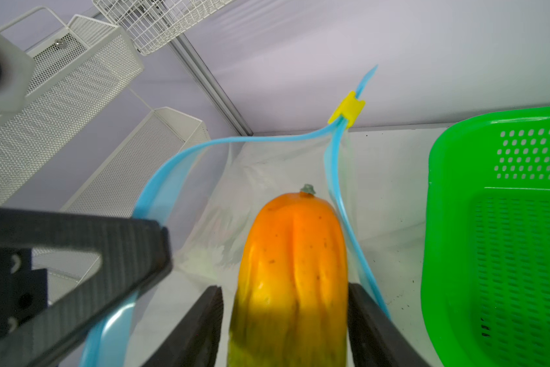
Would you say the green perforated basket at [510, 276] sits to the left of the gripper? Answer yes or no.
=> no
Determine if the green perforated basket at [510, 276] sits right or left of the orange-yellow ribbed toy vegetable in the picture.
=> right
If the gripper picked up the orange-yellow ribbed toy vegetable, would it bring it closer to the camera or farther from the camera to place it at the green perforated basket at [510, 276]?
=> farther
